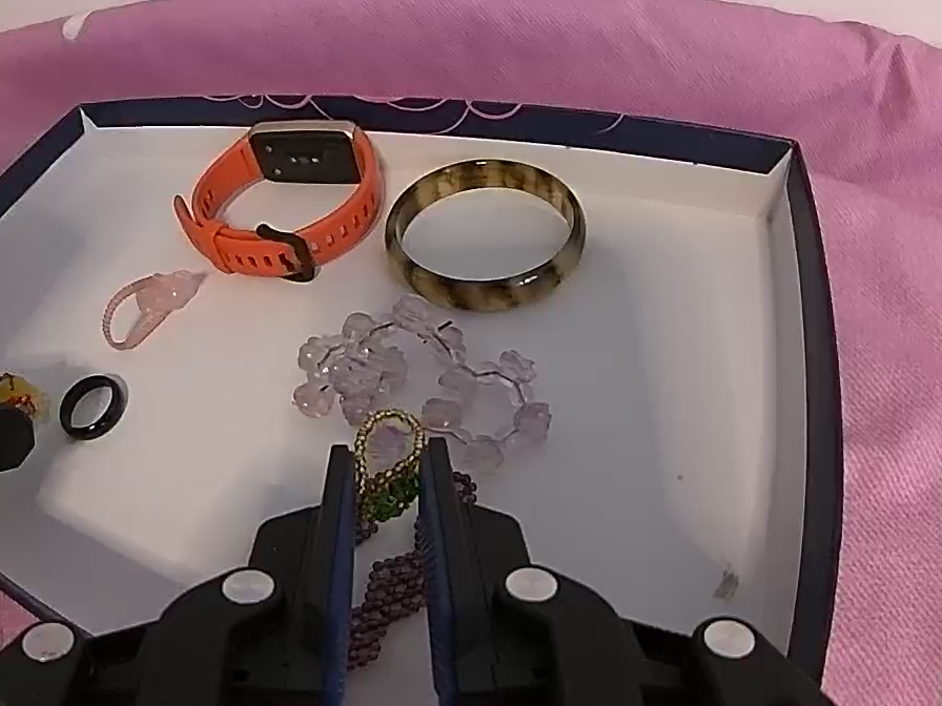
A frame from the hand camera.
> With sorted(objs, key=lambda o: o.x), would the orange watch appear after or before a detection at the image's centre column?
before
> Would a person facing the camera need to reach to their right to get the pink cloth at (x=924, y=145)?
no
